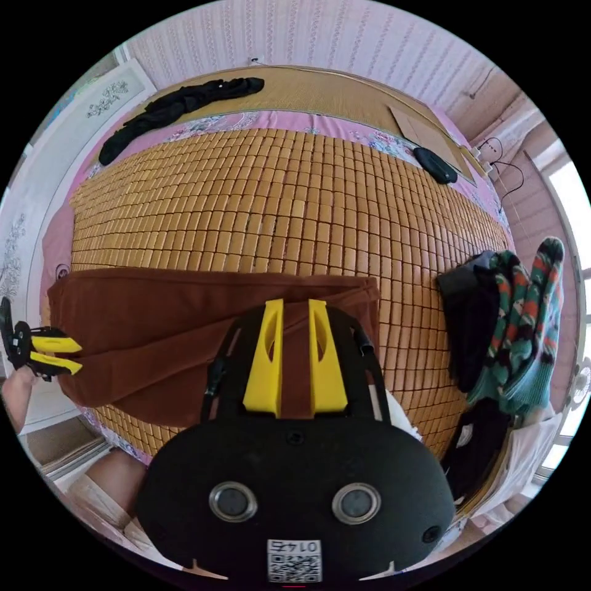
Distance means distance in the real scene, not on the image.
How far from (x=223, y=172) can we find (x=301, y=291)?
11.77 inches

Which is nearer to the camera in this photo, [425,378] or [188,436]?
[188,436]

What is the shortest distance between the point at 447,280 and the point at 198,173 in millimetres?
559

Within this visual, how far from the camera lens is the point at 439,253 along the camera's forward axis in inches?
11.12

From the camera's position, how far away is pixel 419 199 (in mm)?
295

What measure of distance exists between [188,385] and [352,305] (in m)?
0.298

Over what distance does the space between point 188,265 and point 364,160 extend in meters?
0.430

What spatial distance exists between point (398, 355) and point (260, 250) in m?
0.296

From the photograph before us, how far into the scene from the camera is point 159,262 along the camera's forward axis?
0.260 meters

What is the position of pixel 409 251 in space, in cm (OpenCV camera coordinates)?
(21.4, -9.5, 27.9)

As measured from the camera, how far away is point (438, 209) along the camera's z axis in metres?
0.293

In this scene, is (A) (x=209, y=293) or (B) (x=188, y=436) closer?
(B) (x=188, y=436)

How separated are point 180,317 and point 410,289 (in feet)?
1.328

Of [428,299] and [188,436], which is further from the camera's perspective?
[428,299]

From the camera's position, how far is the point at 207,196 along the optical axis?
272mm

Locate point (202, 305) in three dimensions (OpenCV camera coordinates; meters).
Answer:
(-0.150, 0.006, 0.249)

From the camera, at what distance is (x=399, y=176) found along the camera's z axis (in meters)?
0.298

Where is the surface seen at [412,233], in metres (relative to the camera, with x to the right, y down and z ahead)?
(0.231, -0.137, 0.283)

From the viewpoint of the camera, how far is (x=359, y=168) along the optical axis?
29.1cm

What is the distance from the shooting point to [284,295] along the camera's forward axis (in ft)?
0.815

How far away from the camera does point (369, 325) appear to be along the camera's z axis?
0.254 m
